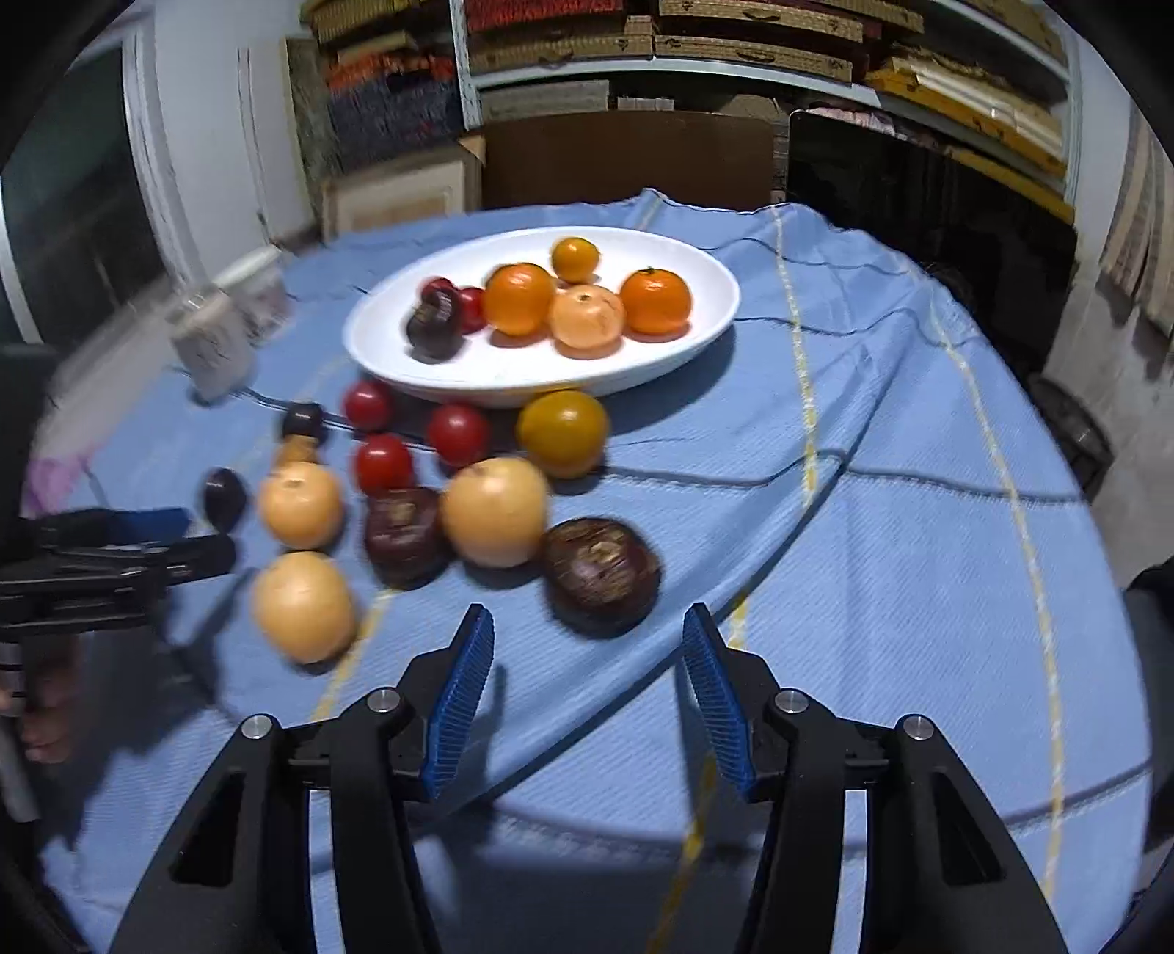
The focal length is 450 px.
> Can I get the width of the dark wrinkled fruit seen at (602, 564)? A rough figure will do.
Approximately 4 centimetres.
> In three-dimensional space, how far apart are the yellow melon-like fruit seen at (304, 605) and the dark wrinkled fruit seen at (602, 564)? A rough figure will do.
Approximately 10 centimetres.
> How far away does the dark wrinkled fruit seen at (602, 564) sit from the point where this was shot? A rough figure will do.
Approximately 14 centimetres.
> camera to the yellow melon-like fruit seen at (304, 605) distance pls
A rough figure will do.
Approximately 13 centimetres.
